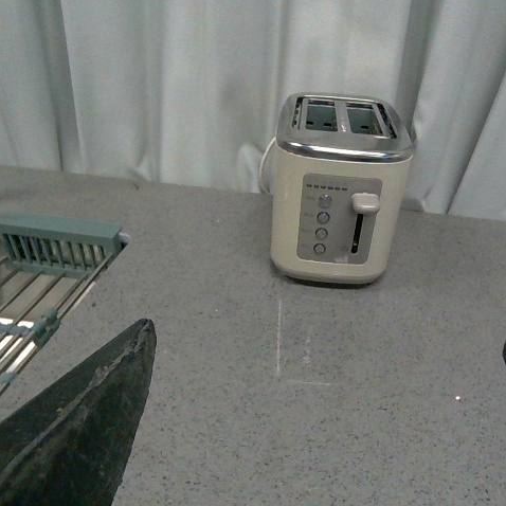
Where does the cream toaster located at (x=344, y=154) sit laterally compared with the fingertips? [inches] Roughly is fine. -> Right by 2 in
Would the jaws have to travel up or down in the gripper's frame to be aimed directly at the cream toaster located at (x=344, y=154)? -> Down
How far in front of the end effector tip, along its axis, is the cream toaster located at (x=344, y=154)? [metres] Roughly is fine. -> Roughly 0.35 m
